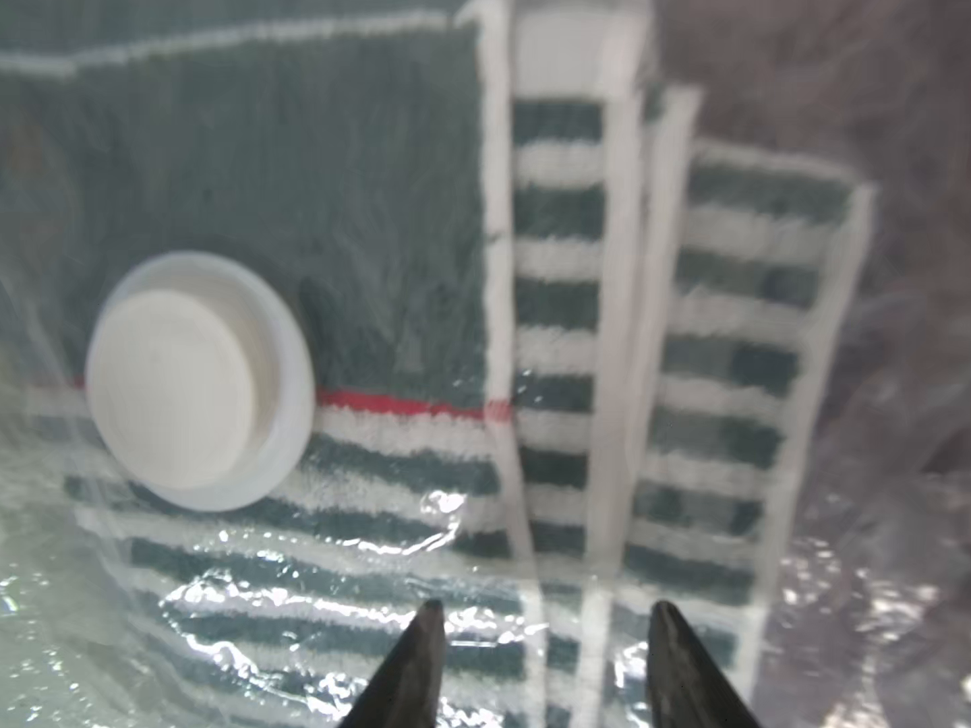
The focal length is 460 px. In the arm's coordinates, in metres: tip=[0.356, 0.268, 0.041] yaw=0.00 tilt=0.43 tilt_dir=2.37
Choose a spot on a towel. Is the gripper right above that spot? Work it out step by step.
Towel: at (274, 116)
Going straight down, the gripper lands at: (584, 540)
Error right in the image ≈ -0.052 m
Error up in the image ≈ 0.093 m
Image right, in the arm's axes = (cos(yaw), sin(yaw)) = (cos(0.00), sin(0.00)) = (1.000, 0.000)
Image up, in the arm's axes = (-sin(yaw), cos(yaw)) = (0.000, 1.000)
Move = error right × image right + error up × image up = -0.052 × (1.000, 0.000) + 0.093 × (0.000, 1.000) = (-0.052, 0.093) m
Target = tip + move = (0.356, 0.268) + (-0.052, 0.093) = (0.304, 0.361) m
Length of the move = √((-0.052)² + 0.093²) = 0.107 m
Lined up (within 0.02 m)? 0.107 ≥ 0.02, so no
